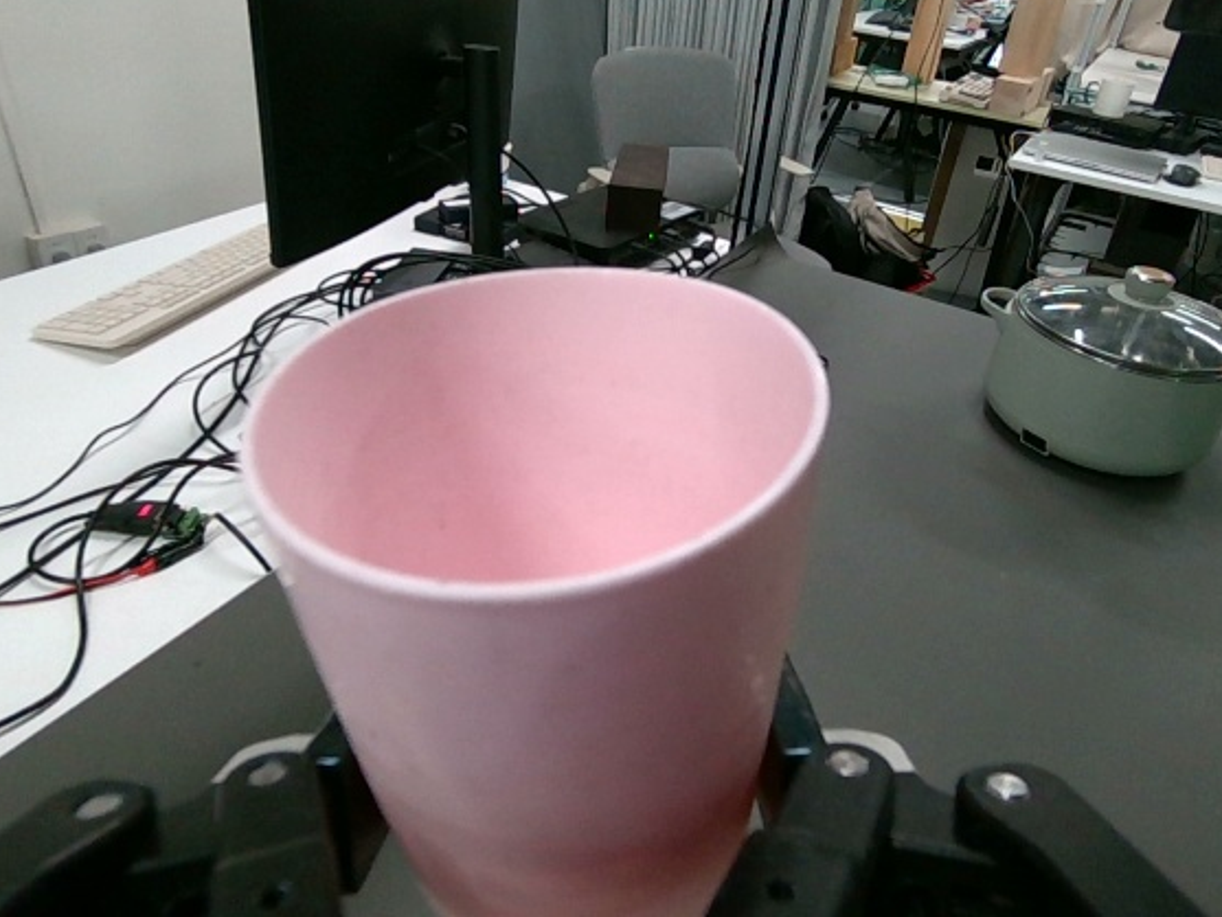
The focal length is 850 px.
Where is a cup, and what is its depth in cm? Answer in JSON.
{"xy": [532, 483], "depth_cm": 14.6}
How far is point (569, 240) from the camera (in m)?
1.215
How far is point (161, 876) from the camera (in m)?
0.102
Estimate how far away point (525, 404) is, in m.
0.139
